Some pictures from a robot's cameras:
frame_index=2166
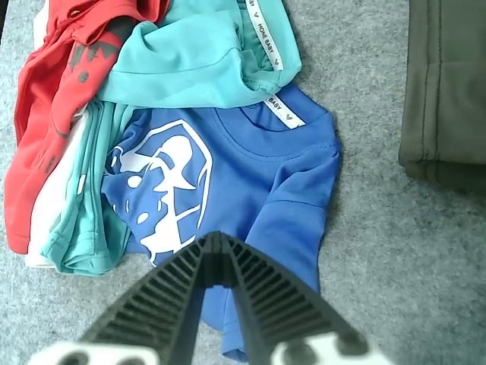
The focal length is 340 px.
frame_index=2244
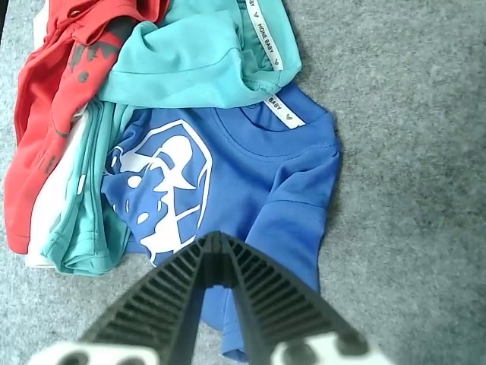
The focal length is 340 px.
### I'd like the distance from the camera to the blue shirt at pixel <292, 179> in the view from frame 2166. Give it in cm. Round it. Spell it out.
twenty-four centimetres

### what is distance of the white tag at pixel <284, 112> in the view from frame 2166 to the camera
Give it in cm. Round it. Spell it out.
twenty-six centimetres

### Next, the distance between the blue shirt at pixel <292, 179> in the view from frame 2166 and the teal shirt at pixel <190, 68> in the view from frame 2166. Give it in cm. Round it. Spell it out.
twelve centimetres

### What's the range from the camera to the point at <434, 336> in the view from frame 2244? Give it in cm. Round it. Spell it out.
twenty-one centimetres

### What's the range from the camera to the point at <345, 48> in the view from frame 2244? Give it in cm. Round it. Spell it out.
twenty-six centimetres

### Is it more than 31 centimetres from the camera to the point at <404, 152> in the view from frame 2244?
no

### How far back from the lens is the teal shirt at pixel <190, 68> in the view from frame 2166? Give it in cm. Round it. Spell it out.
twenty-seven centimetres

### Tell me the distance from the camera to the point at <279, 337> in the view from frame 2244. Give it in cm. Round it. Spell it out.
eight centimetres

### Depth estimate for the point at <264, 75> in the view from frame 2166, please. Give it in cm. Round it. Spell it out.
twenty-five centimetres

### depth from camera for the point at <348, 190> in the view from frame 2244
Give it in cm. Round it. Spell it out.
twenty-four centimetres

